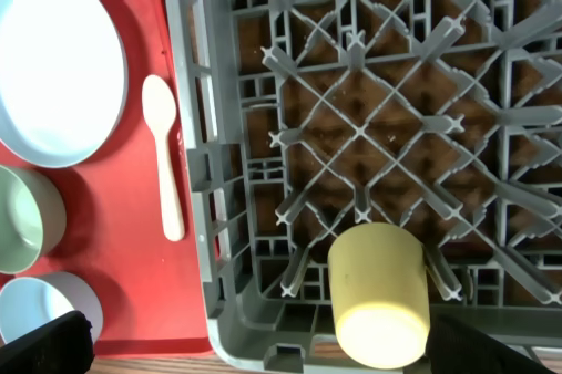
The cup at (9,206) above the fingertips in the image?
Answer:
yes
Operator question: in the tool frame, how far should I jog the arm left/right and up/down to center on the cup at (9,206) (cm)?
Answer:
left: 29.2, down: 11.0
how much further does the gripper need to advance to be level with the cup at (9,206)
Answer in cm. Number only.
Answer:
30.0
